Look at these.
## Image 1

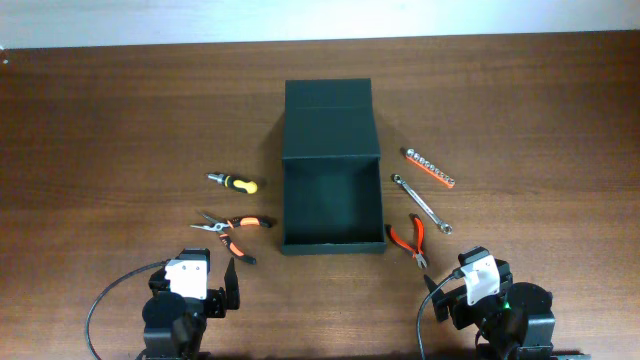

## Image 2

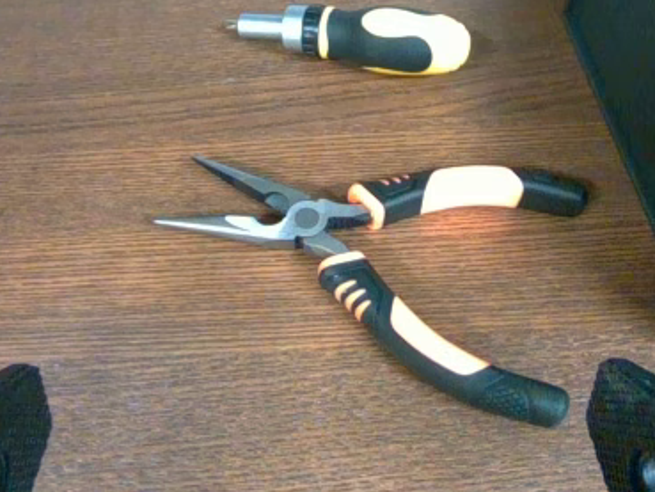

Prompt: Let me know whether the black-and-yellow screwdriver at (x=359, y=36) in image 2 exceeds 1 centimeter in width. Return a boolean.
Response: true

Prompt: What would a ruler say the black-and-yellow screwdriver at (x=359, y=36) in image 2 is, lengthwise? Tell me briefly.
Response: About 11.6 centimeters, I think.

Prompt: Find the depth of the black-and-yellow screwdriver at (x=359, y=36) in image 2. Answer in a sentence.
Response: The camera is 25.7 centimeters from the black-and-yellow screwdriver at (x=359, y=36) in image 2.

